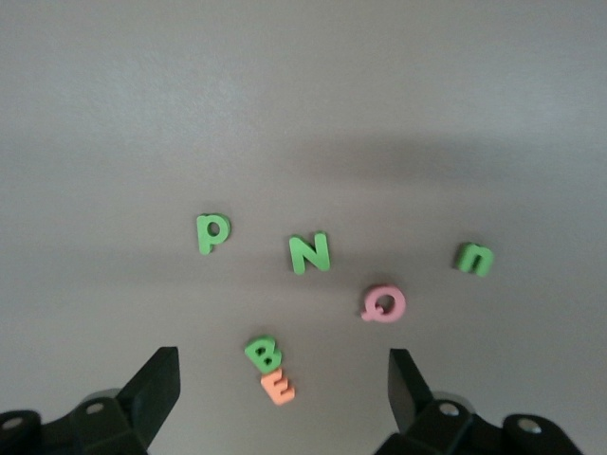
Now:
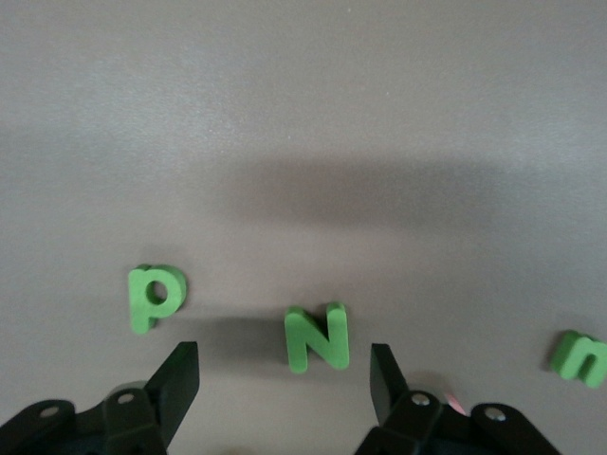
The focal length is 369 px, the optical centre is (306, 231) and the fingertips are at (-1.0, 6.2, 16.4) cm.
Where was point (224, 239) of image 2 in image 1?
[251, 195]
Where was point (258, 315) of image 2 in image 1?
[274, 240]
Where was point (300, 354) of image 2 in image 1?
[299, 262]
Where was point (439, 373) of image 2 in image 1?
[386, 272]
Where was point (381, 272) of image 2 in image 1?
[347, 210]
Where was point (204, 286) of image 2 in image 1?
[240, 224]
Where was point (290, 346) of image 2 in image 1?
[294, 258]
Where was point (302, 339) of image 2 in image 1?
[300, 253]
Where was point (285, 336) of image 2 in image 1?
[290, 252]
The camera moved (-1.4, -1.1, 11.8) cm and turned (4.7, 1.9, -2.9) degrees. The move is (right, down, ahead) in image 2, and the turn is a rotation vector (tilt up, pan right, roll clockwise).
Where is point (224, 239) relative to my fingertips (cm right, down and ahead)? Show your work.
Match in image 1: (251, 195)
Lens distortion: small
With the camera's turn undone = (251, 195) rotated by (-4.7, -1.9, 2.9) degrees = (240, 222)
Disparity in y = 222 − 239 = -17 px
Pixels from centre = 222 − 231 = -9 px
Depth = (focal length × move down − pixels from centre × move ahead) / disparity = (369 × (-1.1) − (-9) × 11.8) / (-17) = (-405.9 − (-106.2)) / (-17) = -299.7 / (-17) = 17.6 cm
Right of the camera = (x − centre x) × depth / focal length = (224 − 306) × 17.6 / 369 = -3.9 cm
Down from the camera = (y − centre y) × depth / focal length = (239 − 231) × 17.6 / 369 = 0.4 cm
From the fingertips = (right, down, depth) − fingertips = (-3.9, 0.4, 17.6) − (-1.0, 6.2, 16.4) = (-2.9, -5.8, 1.2) cm
Between the fingers? no
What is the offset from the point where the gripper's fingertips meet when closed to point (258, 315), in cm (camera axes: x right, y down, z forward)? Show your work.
Match in image 1: (274, 240)
Lens distortion: small
With the camera's turn undone = (274, 240) rotated by (-4.7, -1.9, 2.9) degrees = (260, 269)
Disparity in y = 269 − 315 = -46 px
Pixels from centre = 269 − 231 = 38 px
Depth = (focal length × move down − pixels from centre × move ahead) / disparity = (369 × (-1.1) − 38 × 11.8) / (-46) = (-405.9 − 448.4) / (-46) = -854.3 / (-46) = 18.6 cm
Right of the camera = (x − centre x) × depth / focal length = (258 − 306) × 18.6 / 369 = -2.4 cm
Down from the camera = (y − centre y) × depth / focal length = (315 − 231) × 18.6 / 369 = 4.2 cm
From the fingertips = (right, down, depth) − fingertips = (-2.4, 4.2, 18.6) − (-1.0, 6.2, 16.4) = (-1.4, -2.0, 2.2) cm
Between the fingers? no
